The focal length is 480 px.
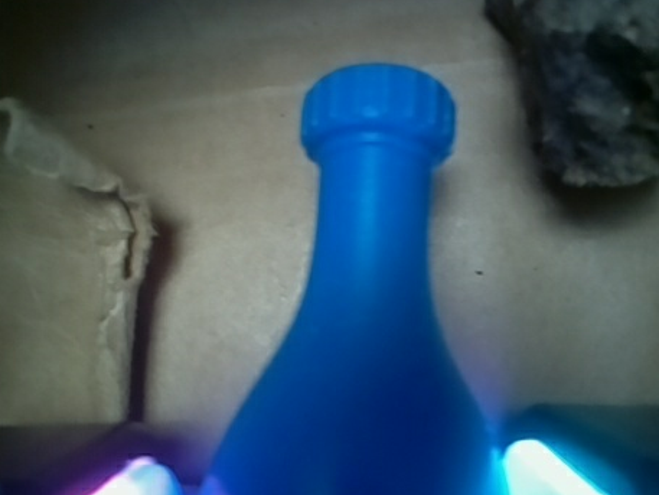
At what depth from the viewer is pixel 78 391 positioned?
0.066 meters

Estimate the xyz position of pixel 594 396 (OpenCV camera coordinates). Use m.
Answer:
(0.037, 0.020, 0.064)

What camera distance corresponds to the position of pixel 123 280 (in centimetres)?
6.5

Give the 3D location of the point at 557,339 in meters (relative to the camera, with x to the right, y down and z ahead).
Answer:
(0.032, 0.013, 0.066)

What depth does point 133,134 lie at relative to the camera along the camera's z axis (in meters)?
0.074

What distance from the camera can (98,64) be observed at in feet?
0.247

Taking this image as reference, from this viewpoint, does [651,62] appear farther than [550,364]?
No

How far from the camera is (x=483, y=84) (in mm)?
72

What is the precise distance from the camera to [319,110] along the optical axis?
0.065 meters

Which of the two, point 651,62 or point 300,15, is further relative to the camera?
point 300,15

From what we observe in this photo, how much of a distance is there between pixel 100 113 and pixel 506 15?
0.204 feet

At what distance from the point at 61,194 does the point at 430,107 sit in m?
0.053

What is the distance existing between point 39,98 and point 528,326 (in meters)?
0.083

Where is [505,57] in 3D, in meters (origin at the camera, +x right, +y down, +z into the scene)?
(0.026, -0.028, 0.072)

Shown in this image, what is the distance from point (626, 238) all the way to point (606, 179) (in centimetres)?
2.0

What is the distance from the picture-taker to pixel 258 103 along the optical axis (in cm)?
7.3

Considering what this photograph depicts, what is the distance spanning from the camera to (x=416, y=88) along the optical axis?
6.3 cm

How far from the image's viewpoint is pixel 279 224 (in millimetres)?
70

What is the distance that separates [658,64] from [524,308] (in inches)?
1.39

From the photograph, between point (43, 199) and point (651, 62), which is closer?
point (651, 62)
